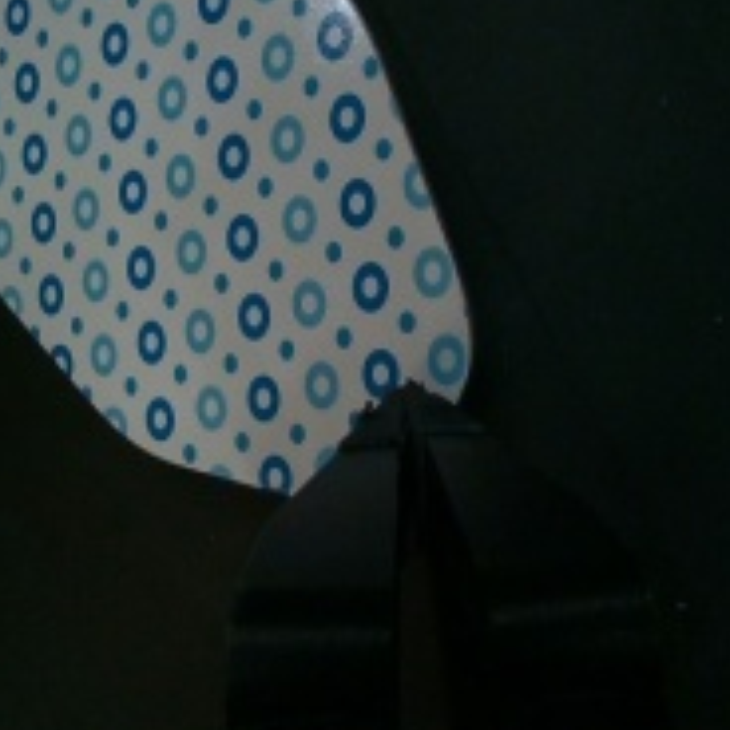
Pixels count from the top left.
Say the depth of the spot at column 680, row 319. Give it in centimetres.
Approximately 13.3 centimetres
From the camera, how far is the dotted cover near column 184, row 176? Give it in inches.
Approximately 6.7 inches
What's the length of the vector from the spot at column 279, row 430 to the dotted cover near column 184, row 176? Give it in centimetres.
Approximately 5.9 centimetres
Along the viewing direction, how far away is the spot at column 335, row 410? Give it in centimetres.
Approximately 15.4 centimetres
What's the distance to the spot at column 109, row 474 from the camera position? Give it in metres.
Approximately 0.176 metres
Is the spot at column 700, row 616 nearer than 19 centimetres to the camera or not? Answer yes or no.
Yes
